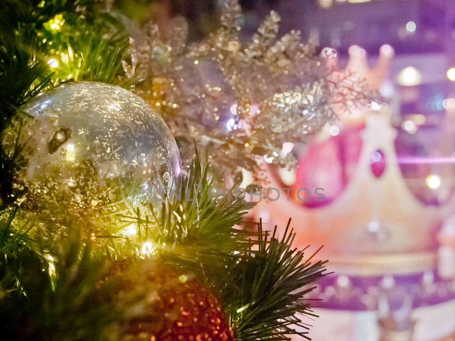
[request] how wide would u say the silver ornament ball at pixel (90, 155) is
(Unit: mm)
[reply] 100 millimetres
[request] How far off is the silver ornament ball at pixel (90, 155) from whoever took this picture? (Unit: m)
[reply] 0.296 metres
